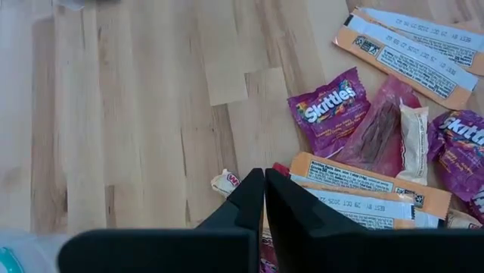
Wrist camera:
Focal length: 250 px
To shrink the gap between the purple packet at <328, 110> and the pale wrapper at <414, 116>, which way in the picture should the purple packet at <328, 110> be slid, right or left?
right
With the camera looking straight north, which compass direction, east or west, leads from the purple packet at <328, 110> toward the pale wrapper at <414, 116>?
east
